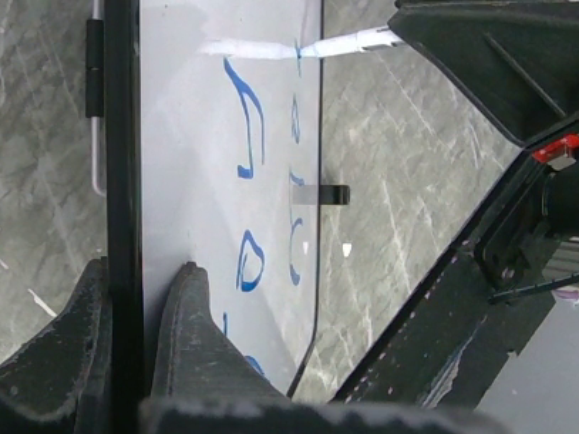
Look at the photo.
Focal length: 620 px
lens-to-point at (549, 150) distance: 289 millimetres
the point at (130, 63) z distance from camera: 109 millimetres
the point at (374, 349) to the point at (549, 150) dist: 230 millimetres
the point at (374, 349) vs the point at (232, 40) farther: The point at (374, 349)
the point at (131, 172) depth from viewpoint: 112 millimetres
